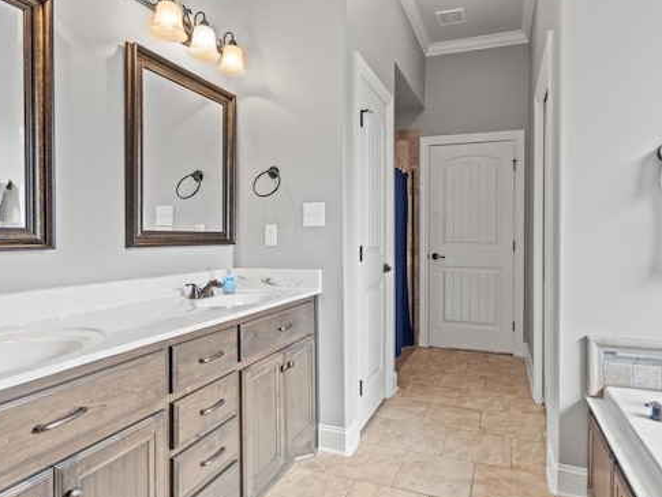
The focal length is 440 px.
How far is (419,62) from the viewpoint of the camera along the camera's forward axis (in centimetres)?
413

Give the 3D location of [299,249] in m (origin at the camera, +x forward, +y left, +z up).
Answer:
(2.36, 0.17, 0.00)

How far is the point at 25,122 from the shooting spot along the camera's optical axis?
1.46 m

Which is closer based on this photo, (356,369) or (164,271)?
(164,271)

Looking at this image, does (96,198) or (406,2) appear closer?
(96,198)

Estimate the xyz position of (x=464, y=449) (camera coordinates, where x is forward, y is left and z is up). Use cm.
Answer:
(232, -72, -108)

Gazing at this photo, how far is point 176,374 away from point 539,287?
2550mm

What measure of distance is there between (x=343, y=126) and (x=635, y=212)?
1.37 meters

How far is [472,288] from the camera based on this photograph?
4.22 m

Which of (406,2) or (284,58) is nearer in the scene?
(284,58)

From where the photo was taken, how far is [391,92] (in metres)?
3.10

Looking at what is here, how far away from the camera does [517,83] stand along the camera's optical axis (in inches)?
159

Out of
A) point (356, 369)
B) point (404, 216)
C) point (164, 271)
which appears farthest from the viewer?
point (404, 216)

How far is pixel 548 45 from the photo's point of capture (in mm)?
2234

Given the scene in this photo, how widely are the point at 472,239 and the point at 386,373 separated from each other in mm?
1806

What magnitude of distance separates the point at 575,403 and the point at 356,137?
1658 millimetres

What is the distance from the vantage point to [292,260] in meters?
2.37

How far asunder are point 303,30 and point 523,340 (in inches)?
129

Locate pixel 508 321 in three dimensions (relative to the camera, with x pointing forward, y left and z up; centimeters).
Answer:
(409, -168, -69)

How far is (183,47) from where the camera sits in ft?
7.03

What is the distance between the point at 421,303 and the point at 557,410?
8.04ft

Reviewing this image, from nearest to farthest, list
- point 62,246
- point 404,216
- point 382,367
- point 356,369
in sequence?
1. point 62,246
2. point 356,369
3. point 382,367
4. point 404,216

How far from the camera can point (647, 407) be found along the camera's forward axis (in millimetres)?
1630
